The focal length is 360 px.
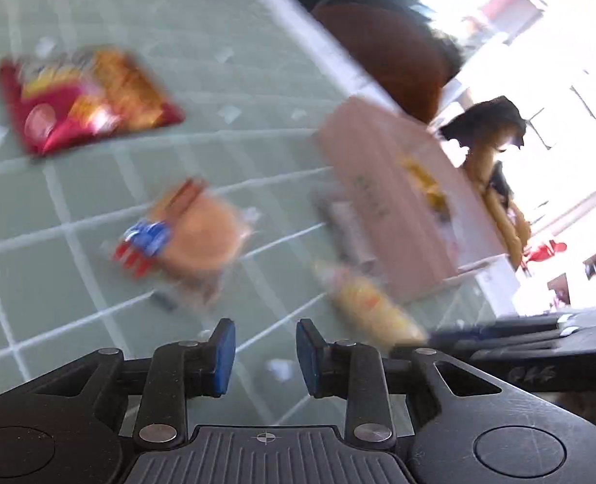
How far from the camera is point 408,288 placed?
30.3 cm

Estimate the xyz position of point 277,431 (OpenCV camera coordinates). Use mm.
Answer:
(-3, 35, 62)

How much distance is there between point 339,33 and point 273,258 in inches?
41.51

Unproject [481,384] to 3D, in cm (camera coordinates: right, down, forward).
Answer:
(4.7, 3.6, 7.9)

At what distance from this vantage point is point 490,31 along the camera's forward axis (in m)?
1.672

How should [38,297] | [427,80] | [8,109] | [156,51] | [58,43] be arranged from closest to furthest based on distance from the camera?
[38,297]
[8,109]
[58,43]
[156,51]
[427,80]

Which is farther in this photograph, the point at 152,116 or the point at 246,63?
the point at 246,63

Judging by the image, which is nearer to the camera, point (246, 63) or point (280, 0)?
point (246, 63)

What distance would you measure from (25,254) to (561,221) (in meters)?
5.067

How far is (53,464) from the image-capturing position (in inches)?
1.67

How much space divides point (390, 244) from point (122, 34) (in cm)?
31.1

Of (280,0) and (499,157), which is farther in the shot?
(499,157)

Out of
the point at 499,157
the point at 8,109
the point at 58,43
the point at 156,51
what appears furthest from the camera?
the point at 499,157

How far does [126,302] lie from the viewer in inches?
6.44

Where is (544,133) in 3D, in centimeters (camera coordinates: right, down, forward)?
(337.4, -143.8, 393.3)

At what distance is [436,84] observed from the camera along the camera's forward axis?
0.973m

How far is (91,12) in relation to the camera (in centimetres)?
25.4

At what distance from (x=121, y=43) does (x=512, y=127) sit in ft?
6.740

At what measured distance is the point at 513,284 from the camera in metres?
0.541

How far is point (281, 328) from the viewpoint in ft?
0.712

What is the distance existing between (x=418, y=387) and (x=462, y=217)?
0.417m

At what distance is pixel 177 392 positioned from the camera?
0.237ft

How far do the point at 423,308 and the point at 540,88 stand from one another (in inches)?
195.88
